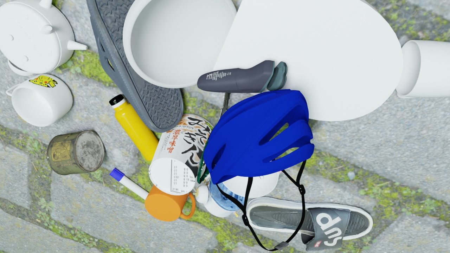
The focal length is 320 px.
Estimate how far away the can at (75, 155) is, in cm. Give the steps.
Edge pixels: (46, 152), (104, 152)
Physical span ≈ 12.4 cm
Span in the image = 104 - 46 = 58 px
Depth = focal length · physical span / span in the image = 320 · 12.4 / 58 = 68.4 cm
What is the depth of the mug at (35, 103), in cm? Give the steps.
Edge pixels: (16, 112), (67, 85)
Physical span ≈ 11.6 cm
Span in the image = √((67 - 16)² + (112 - 85)²) = 58 px
Depth = focal length · physical span / span in the image = 320 · 11.6 / 58 = 64.0 cm
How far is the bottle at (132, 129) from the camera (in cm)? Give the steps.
Edge pixels: (112, 98), (153, 155)
Physical span ≈ 14.3 cm
Span in the image = √((153 - 112)² + (155 - 98)²) = 70 px
Depth = focal length · physical span / span in the image = 320 · 14.3 / 70 = 65.4 cm
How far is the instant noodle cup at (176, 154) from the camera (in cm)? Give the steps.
Edge pixels: (190, 113), (166, 193)
Physical span ≈ 15.9 cm
Span in the image = √((190 - 166)² + (193 - 113)²) = 84 px
Depth = focal length · physical span / span in the image = 320 · 15.9 / 84 = 60.6 cm
